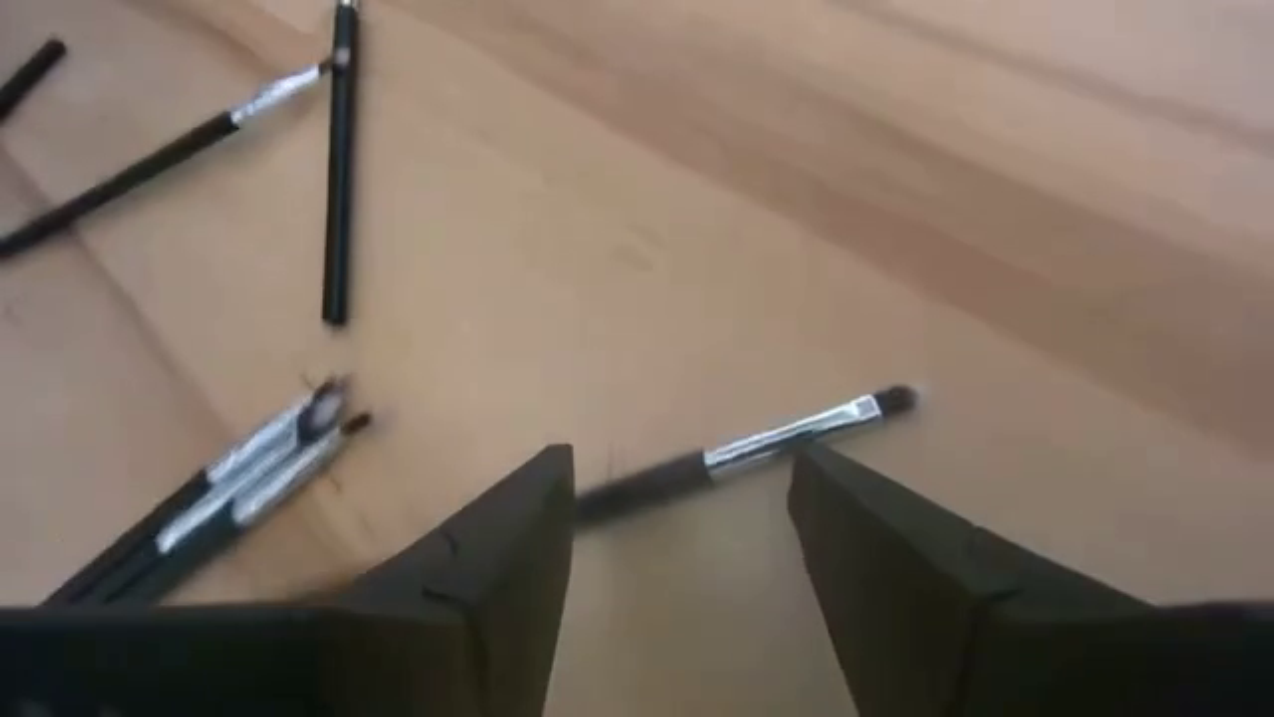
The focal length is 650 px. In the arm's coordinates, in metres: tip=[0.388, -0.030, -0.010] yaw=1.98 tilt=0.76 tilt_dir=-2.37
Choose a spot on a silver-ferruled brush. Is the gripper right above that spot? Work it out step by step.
Silver-ferruled brush: at (785, 439)
Where the gripper would land: (699, 476)
Gap right in the image ≈ 0.014 m
Gap up in the image ≈ 0.006 m
Image right, in the arm's axes = (cos(yaw), sin(yaw)) = (cos(1.98), sin(1.98)) = (-0.398, 0.917)
Image up, in the arm's axes = (-sin(yaw), cos(yaw)) = (-0.917, -0.398)
Move = gap right * image right + gap up * image up = 0.014 * (-0.398, 0.917) + 0.006 * (-0.917, -0.398) = (-0.011, 0.010) m
Target = tip + move = (0.388, -0.030) + (-0.011, 0.010) = (0.377, -0.020) m
Length of the move = sqrt((-0.011)^2 + 0.010^2) = 0.015 m
Lined up (within 0.02 m)? 0.015 < 0.02, so yes
